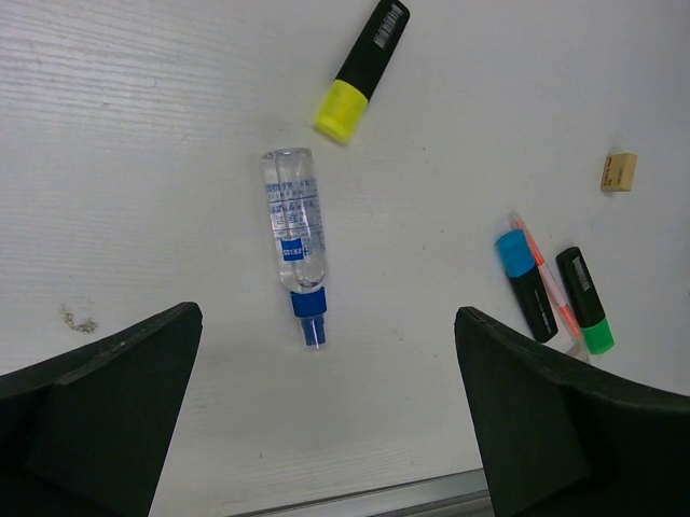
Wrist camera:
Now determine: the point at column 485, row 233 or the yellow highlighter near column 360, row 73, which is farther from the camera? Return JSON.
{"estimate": "point at column 485, row 233"}
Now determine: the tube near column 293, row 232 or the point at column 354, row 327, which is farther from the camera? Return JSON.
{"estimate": "point at column 354, row 327"}
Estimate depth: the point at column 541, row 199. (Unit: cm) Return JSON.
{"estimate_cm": 36.2}
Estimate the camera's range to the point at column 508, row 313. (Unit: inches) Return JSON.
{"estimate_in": 14.2}
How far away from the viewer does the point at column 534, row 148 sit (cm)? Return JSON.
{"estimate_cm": 35.3}
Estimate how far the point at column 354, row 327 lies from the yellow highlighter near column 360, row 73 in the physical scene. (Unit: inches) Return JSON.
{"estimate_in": 6.9}
